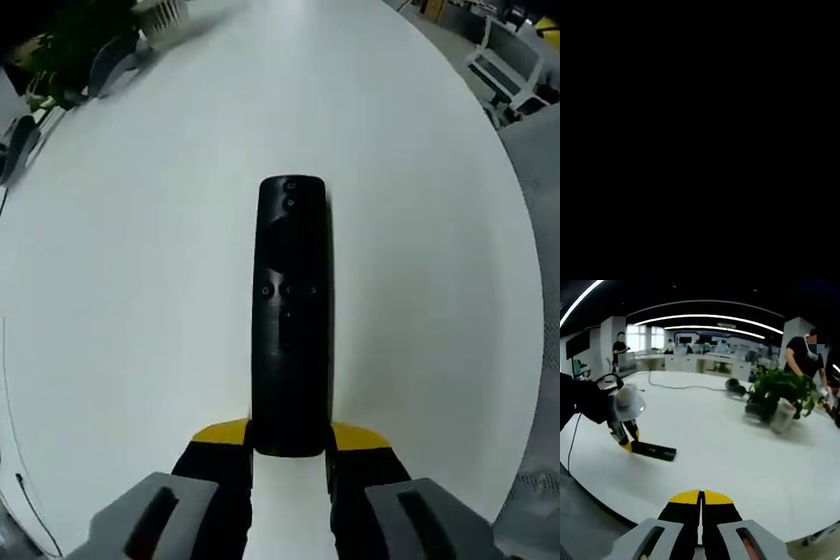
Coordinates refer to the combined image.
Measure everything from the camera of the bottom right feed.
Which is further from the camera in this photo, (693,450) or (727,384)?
(727,384)

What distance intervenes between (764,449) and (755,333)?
19.814 ft

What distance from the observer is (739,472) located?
29.4 centimetres

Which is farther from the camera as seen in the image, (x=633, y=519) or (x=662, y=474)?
(x=662, y=474)

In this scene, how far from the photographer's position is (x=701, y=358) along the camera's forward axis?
2.624m

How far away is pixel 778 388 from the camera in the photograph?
16.28 inches

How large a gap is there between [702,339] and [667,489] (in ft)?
19.314

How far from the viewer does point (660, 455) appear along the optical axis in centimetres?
31.3

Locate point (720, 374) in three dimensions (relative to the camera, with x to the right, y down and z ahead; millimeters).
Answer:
(690, -1533, 3938)

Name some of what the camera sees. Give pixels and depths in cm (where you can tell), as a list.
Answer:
- cable [682,388]
- table [734,455]: 34.4 cm
- potted plant [778,394]: 42.5 cm

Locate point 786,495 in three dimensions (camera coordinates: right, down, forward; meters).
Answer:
(0.237, 0.199, 0.224)

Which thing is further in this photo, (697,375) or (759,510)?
(697,375)

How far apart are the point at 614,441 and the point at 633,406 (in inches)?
8.74

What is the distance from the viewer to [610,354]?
2709mm

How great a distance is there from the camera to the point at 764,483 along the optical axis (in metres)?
0.264

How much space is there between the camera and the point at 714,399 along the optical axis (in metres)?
0.651

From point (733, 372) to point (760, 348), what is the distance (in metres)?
3.629

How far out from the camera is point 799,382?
0.374m
